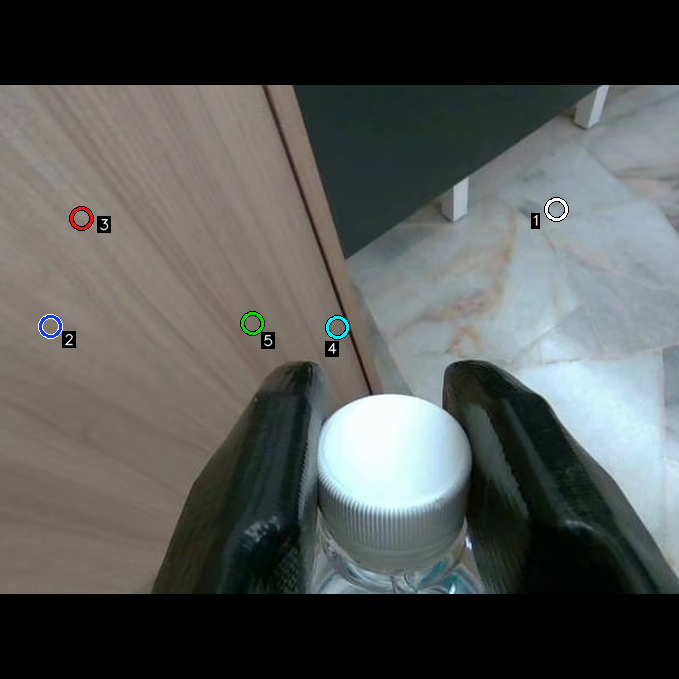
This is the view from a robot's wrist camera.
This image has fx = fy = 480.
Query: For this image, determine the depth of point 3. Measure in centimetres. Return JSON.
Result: {"result_cm": 26}
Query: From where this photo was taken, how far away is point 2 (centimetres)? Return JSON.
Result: {"result_cm": 29}
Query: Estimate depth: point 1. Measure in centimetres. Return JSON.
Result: {"result_cm": 95}
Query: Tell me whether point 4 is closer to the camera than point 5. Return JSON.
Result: {"result": false}
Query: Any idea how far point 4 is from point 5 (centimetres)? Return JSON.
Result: {"result_cm": 12}
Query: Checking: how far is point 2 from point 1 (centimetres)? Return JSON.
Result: {"result_cm": 94}
